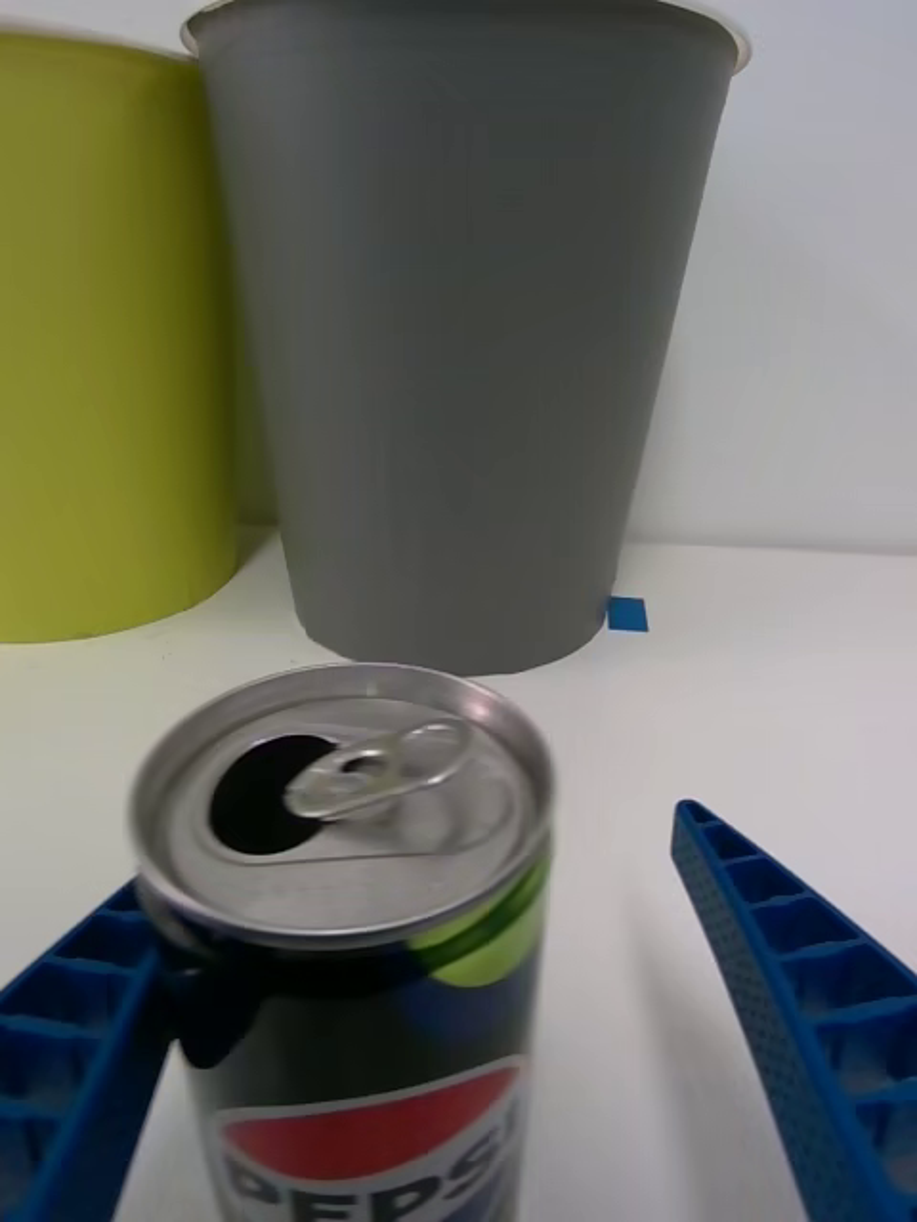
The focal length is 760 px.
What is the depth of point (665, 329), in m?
0.293
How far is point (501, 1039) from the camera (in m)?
0.091
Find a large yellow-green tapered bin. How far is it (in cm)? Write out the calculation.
Pixel: (107, 342)
Edges: (117, 46), (117, 629)
Size in the image = 629 - 46 = 583 px
Physical size ≈ 22.7 cm
Depth = focal length × physical size / size in the image = 760 × 22.7 / 583 = 29.6 cm
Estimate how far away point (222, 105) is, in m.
0.243
